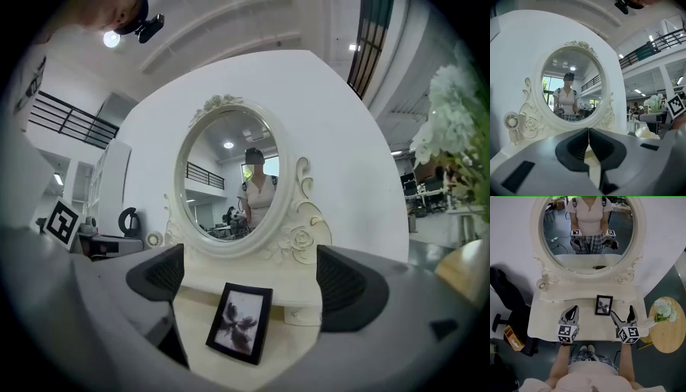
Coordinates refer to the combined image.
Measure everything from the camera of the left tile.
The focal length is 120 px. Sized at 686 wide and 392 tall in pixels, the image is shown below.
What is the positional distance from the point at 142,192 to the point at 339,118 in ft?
3.71

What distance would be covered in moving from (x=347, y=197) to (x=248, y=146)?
1.256 ft

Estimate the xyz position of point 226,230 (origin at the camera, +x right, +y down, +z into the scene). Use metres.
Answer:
(-0.072, 0.135, 0.409)

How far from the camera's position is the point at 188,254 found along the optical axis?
413 mm

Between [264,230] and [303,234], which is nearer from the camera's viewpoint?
[303,234]

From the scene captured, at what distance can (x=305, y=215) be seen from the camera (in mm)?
295

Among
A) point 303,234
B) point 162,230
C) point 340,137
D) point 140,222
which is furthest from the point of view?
point 140,222

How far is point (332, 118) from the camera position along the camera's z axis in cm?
32.7

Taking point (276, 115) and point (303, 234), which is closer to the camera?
point (303, 234)

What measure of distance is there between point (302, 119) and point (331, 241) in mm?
417

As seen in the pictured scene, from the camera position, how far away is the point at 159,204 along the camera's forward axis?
0.53 metres

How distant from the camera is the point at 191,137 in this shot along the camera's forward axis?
524mm

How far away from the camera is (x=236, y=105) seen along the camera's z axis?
1.408 ft

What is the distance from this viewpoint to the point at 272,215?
31.5cm

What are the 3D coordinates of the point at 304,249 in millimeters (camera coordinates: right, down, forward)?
(158, 153, 275)

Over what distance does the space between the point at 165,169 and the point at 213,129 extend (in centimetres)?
32.8

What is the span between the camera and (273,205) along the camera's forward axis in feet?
1.05
